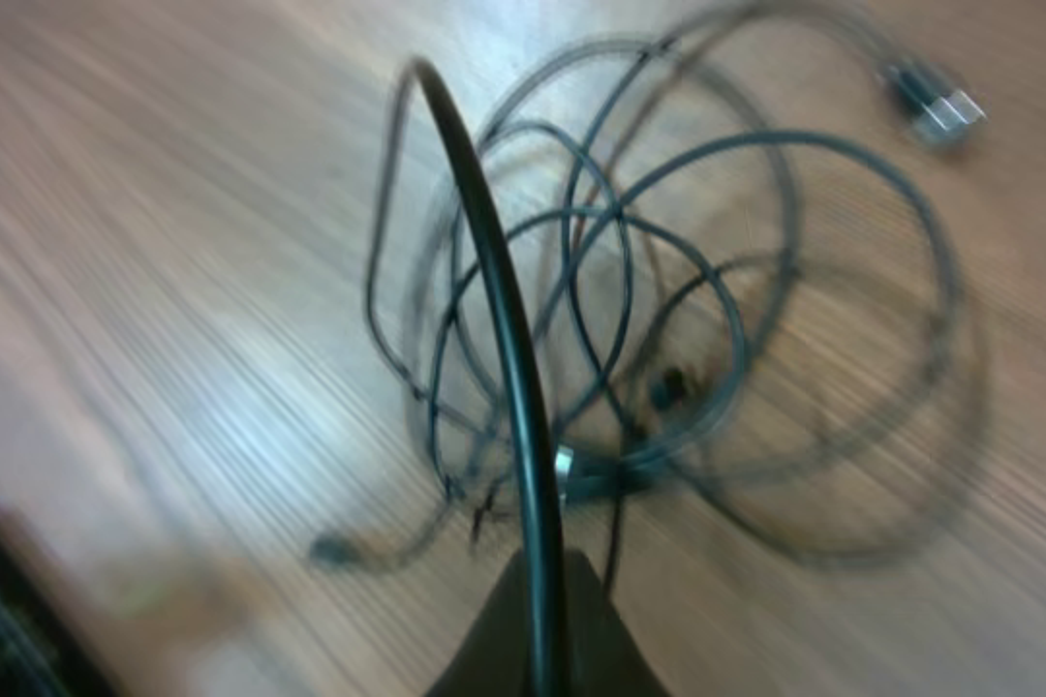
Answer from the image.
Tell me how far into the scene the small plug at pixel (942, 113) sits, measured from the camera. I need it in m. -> 0.217m.
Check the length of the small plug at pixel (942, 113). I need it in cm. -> 3.6cm.
